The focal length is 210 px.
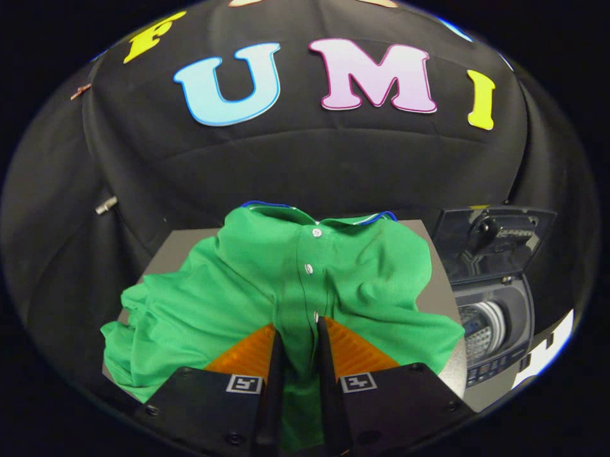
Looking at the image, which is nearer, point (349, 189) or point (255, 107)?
point (255, 107)

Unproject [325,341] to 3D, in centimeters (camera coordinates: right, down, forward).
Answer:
(1.2, 7.8, 10.5)

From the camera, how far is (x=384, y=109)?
48.1 cm

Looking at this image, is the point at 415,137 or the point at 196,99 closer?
the point at 196,99

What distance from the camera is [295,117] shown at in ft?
1.69

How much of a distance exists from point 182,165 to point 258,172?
0.958 ft

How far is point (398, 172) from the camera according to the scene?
631mm

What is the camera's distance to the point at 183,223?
31.29 inches

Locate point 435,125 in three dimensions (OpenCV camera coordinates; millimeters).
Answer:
(437, -400, 490)

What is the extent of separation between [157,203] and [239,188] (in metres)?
0.41

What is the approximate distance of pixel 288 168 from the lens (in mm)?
637

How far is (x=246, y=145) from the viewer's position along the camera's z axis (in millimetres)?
575

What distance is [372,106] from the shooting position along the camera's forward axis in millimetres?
479

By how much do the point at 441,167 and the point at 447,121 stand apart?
0.21 m

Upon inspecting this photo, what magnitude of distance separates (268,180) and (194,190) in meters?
0.29

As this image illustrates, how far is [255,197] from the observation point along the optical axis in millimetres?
713

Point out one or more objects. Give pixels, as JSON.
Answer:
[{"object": "small metal fitting", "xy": [106, 205]}, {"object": "small top-loading washing machine", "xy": [492, 330]}, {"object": "grey table", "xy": [174, 251]}, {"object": "green polo shirt", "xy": [247, 285]}]

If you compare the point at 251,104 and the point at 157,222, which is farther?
the point at 157,222
